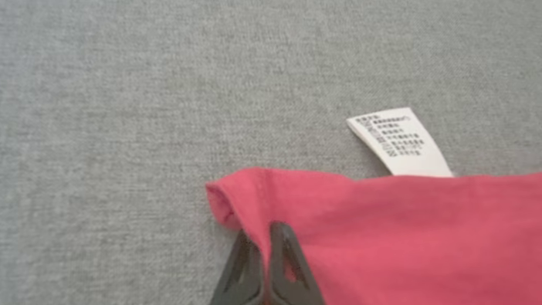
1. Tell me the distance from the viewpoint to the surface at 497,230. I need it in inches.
4.3 in
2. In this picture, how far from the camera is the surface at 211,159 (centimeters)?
11.4 cm
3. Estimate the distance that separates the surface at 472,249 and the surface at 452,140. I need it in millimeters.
45 mm
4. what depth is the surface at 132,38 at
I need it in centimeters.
13.8 cm
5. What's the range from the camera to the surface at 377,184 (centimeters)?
11.1 cm
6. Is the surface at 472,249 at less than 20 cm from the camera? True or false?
True
